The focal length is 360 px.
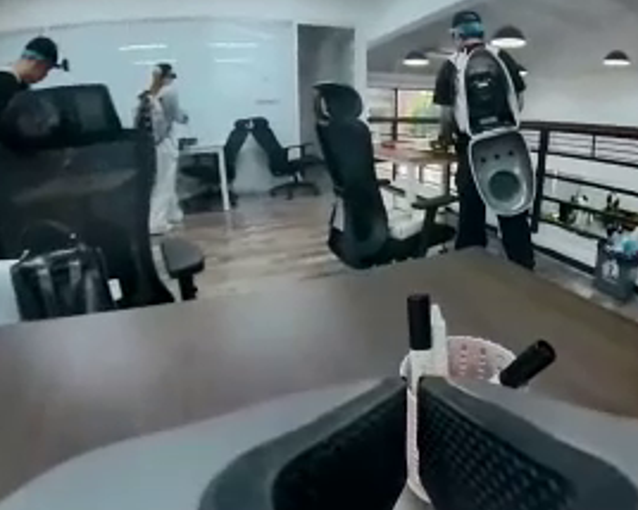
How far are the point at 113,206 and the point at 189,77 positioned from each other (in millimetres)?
4032

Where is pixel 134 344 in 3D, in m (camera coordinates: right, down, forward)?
(-0.244, 0.119, 0.473)

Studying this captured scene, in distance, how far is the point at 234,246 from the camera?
3184 millimetres

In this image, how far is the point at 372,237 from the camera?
1.592 m

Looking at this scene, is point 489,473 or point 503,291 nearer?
point 489,473

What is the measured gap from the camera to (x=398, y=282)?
58.8 cm

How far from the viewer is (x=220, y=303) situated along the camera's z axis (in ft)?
1.855

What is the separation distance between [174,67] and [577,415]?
5162mm

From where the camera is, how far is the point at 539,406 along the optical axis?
7.7 cm

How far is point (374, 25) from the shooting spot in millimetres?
4483

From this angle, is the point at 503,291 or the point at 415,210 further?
the point at 415,210

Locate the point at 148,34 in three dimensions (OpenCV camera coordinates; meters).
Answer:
(-2.278, -2.649, 4.012)

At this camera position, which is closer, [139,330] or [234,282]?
[139,330]

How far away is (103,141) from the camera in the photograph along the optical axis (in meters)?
1.026

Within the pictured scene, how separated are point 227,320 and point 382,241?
1155 millimetres

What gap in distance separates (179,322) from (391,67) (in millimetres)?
5877

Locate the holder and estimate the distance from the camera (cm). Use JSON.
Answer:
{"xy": [474, 358], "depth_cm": 25.8}

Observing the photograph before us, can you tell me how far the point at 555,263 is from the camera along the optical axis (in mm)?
2258
